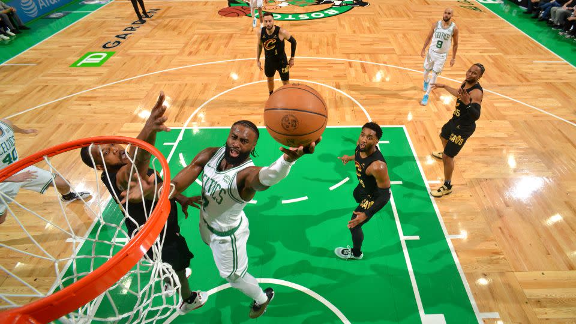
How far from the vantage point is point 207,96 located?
7418 millimetres

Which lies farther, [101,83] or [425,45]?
[101,83]

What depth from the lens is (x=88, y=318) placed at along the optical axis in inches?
82.7

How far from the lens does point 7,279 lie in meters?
3.94

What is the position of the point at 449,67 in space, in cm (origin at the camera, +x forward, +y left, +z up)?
(837, -429, 252)

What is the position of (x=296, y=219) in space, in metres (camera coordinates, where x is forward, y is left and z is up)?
(4.60, -0.13, -0.85)

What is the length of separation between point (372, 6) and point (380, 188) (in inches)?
465

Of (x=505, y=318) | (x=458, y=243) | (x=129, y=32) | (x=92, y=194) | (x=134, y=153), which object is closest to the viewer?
(x=134, y=153)

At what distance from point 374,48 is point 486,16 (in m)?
5.53

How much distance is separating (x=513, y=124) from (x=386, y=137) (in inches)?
107

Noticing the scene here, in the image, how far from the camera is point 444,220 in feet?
14.9

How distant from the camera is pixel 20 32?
11055 millimetres

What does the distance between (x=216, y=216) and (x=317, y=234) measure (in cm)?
192

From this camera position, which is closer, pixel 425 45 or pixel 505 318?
pixel 505 318

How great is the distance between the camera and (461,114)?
4434 mm

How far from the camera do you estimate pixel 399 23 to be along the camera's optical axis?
1112 centimetres

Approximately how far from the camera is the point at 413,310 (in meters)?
3.53

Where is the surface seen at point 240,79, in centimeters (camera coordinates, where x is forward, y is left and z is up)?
(807, 121, 212)

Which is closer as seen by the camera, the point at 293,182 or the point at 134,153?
the point at 134,153

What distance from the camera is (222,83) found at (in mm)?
7918

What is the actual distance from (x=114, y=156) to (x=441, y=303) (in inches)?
151

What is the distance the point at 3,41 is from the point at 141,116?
7.95m

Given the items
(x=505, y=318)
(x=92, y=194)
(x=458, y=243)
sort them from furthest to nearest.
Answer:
(x=92, y=194) > (x=458, y=243) > (x=505, y=318)
